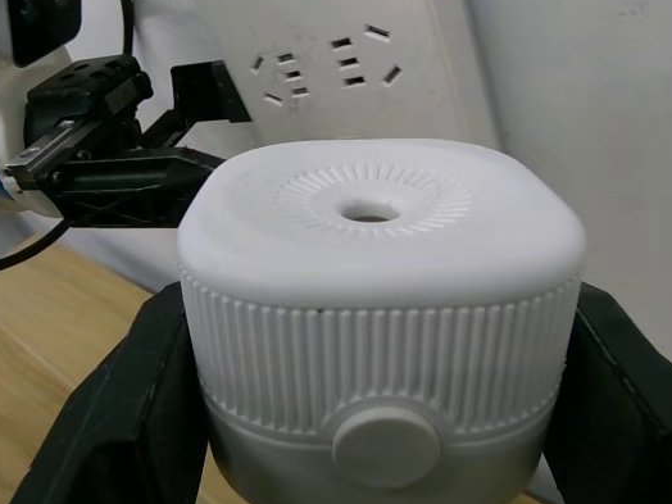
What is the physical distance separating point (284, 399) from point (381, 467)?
1.5 cm

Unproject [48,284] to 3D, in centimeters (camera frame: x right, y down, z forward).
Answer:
(-29.9, 3.4, 50.9)

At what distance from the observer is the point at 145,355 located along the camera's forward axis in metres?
0.068

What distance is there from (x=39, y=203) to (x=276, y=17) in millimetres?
110

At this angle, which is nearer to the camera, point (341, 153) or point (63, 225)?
point (341, 153)

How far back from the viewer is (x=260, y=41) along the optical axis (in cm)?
18.3

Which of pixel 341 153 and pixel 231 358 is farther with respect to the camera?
pixel 341 153

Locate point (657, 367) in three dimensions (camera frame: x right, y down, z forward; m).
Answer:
(0.041, 0.015, 0.065)

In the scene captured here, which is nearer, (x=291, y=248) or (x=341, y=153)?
(x=291, y=248)

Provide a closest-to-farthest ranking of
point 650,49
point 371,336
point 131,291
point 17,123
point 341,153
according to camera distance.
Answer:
point 371,336 → point 341,153 → point 650,49 → point 17,123 → point 131,291

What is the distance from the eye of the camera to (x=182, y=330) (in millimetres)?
74

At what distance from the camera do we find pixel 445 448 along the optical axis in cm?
6.6

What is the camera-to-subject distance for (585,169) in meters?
0.175

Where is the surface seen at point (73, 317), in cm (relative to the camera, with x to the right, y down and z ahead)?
(-24.6, 6.2, 46.2)

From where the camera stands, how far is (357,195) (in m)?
0.082

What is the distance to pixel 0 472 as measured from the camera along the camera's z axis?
1.137ft

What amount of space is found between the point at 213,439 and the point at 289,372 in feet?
0.072

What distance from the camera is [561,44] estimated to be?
0.154 metres

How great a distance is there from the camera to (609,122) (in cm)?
16.1

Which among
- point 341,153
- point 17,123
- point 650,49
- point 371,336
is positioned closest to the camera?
point 371,336

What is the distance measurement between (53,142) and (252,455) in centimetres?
15.5

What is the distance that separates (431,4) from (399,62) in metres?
0.021

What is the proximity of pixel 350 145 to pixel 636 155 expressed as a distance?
11.5cm
